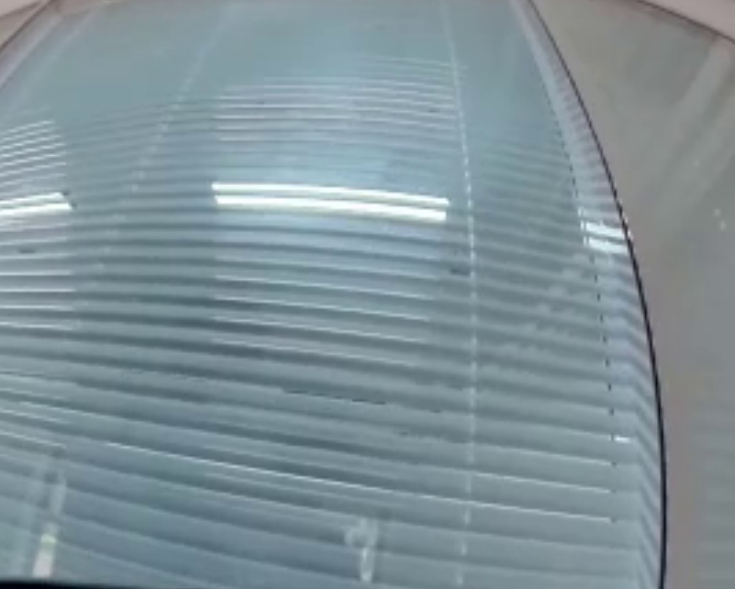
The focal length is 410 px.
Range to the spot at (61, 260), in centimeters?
39.9cm.

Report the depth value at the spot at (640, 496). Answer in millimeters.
322mm.

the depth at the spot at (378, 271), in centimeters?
41.8cm.

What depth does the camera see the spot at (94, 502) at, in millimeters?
268mm.

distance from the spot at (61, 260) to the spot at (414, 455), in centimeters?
42.8cm.

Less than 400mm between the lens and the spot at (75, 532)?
Yes.

